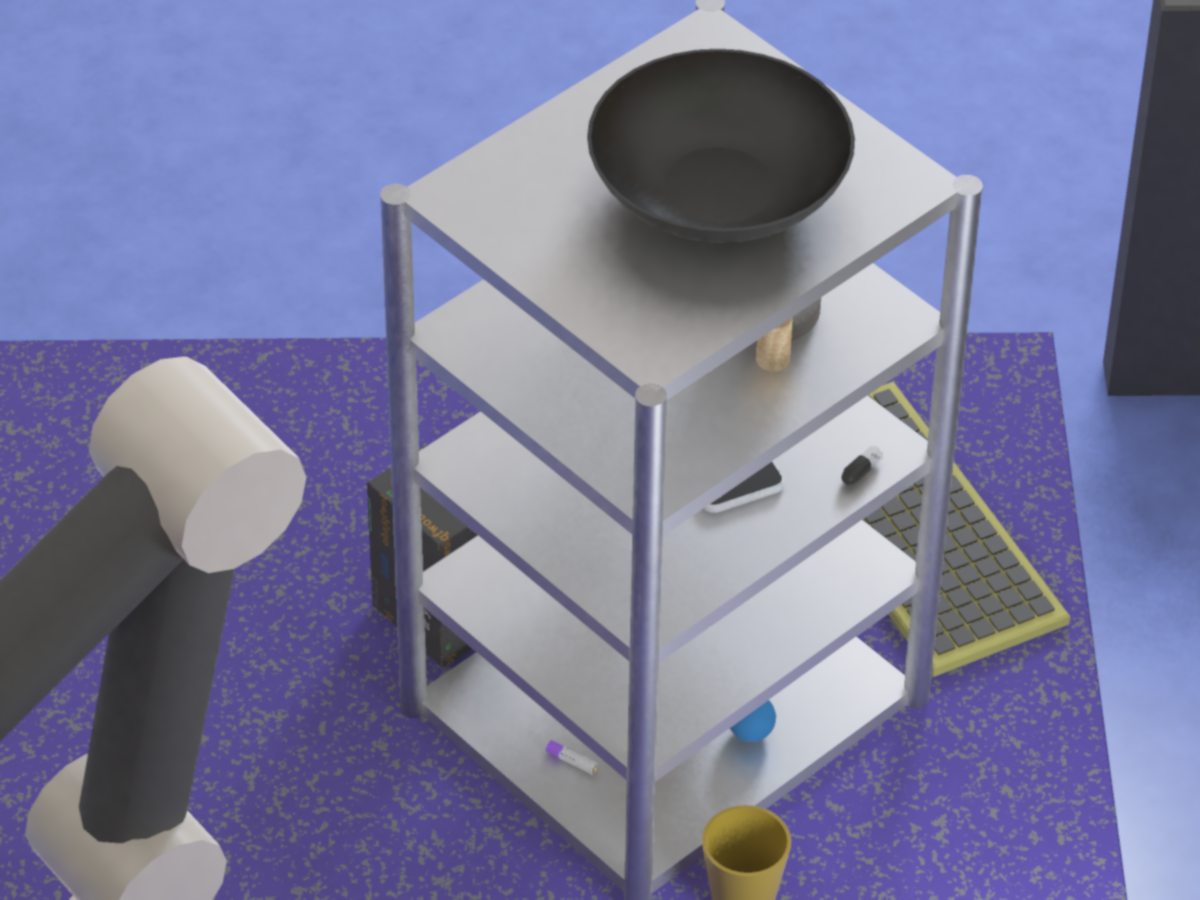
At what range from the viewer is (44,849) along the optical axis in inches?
123.83

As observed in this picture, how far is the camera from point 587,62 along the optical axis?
5.37 meters

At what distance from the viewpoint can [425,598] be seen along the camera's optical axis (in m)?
3.32

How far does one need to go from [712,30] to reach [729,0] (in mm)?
2332

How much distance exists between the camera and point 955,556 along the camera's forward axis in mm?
3538

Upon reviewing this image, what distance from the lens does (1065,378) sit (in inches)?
196.84

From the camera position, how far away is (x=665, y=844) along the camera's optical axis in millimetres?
3329

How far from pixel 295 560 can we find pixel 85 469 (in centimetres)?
21.2

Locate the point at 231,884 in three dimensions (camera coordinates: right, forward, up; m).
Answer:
(-0.290, 3.318, -0.342)

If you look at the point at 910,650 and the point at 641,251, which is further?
the point at 910,650

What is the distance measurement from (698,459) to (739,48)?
0.32 meters

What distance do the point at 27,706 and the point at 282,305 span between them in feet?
7.21

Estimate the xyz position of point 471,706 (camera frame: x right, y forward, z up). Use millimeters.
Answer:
(-104, 3423, -208)

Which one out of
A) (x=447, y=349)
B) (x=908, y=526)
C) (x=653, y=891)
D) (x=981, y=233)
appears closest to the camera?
(x=447, y=349)

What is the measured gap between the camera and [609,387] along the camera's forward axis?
308.5cm

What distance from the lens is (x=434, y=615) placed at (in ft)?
10.91

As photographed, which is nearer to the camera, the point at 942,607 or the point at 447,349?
the point at 447,349

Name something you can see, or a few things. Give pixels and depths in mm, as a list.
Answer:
- bowl [720, 144]: 3052 mm
- cup [745, 853]: 3309 mm
